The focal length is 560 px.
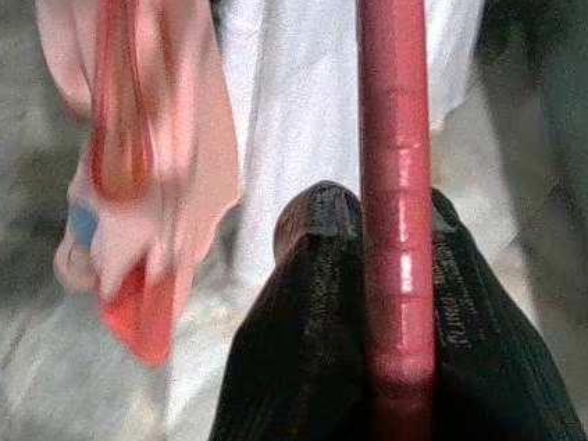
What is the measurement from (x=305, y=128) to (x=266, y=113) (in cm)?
5.8

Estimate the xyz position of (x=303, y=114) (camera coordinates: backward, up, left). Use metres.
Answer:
(-0.599, 0.113, -0.011)

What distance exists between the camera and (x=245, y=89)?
0.554 metres

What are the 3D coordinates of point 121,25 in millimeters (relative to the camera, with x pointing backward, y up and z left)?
(-246, 86, 76)

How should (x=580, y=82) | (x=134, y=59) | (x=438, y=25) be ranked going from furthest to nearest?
(x=580, y=82) → (x=438, y=25) → (x=134, y=59)

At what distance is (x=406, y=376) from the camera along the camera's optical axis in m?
0.060

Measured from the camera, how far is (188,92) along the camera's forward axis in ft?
0.940

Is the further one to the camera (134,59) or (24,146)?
(24,146)

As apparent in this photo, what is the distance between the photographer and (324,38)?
54.8cm

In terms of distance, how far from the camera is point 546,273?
0.884 m

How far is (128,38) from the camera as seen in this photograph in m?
0.250

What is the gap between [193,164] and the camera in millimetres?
317

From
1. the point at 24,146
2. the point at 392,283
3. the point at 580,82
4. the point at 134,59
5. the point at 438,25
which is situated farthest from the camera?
the point at 24,146

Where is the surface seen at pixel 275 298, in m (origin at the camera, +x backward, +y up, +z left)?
(-0.068, -0.009, 0.002)

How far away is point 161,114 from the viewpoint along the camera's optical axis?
285 millimetres

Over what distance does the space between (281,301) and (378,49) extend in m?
0.031

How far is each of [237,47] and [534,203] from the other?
0.663 meters

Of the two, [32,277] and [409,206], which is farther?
[32,277]

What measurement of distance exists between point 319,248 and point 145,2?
0.685ft

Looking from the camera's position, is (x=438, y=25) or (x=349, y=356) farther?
(x=438, y=25)

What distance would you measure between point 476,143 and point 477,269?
1.037 meters

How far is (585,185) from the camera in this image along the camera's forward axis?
876mm
